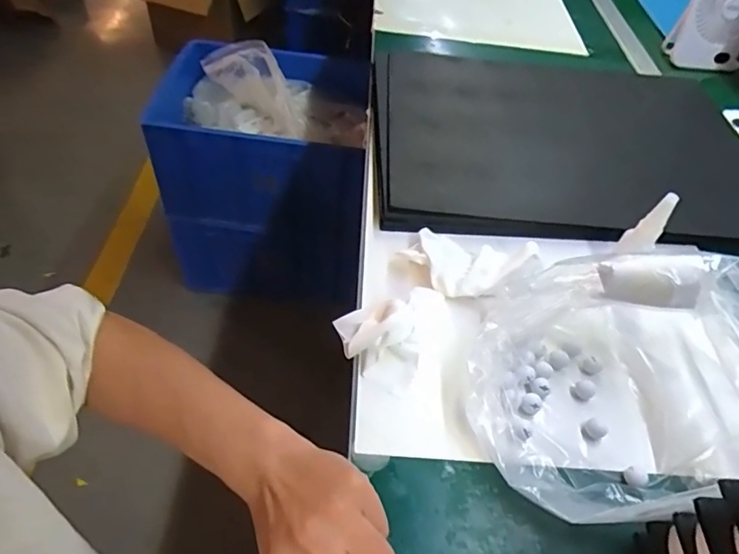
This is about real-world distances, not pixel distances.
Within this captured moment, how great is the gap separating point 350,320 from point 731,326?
308 millimetres

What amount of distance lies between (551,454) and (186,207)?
1221mm

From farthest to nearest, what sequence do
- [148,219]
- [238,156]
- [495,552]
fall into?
[148,219]
[238,156]
[495,552]

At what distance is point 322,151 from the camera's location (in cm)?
116.1

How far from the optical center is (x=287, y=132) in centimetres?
130.7

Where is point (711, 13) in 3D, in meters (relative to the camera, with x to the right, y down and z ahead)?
(0.566, -0.436, 0.877)

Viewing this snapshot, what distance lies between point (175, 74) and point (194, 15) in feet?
4.005

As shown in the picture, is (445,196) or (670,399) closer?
(670,399)

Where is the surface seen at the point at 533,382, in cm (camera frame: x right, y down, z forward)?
(14.0, 9.0, 45.3)

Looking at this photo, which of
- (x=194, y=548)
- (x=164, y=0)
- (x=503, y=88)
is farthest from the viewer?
(x=164, y=0)

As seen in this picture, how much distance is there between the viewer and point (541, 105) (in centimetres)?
73.1

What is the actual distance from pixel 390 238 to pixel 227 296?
114.1 cm

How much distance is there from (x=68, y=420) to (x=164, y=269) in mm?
1437

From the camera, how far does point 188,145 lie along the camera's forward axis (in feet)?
4.032

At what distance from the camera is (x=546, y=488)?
38.8 centimetres

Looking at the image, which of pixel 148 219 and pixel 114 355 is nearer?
pixel 114 355

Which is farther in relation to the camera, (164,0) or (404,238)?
(164,0)

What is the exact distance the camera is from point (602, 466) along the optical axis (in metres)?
0.419

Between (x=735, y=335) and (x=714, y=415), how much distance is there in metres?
0.089

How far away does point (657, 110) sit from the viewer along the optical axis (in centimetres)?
77.6

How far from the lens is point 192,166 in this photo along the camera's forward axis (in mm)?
1295

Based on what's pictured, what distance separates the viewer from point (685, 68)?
928mm

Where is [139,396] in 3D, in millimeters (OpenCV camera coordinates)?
(-166, 87, 383)
